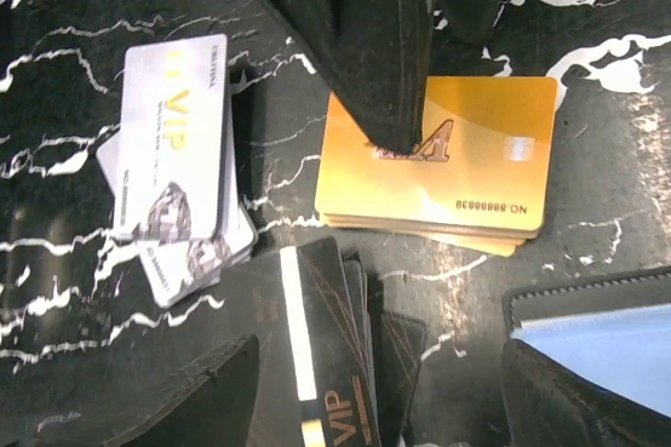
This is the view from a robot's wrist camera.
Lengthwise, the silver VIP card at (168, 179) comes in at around 89 mm.
